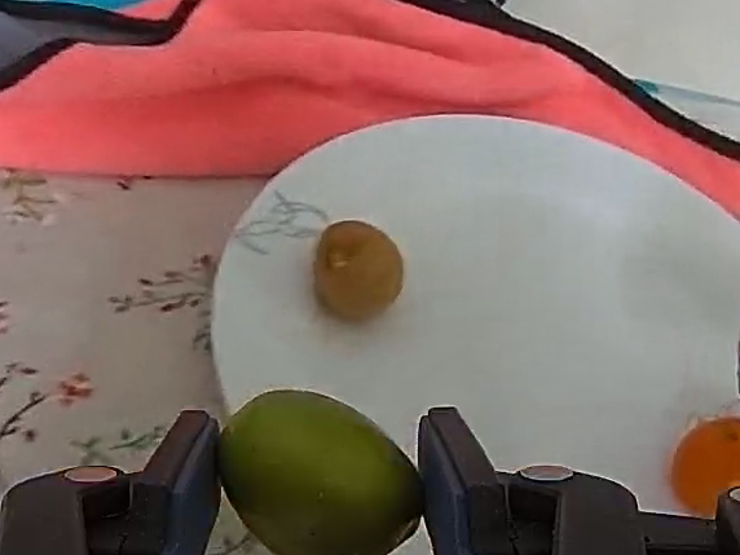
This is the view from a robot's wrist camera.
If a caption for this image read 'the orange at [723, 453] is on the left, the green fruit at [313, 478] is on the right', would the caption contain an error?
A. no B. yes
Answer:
B. yes
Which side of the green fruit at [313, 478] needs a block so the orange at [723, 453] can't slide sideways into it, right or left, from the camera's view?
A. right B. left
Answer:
A. right
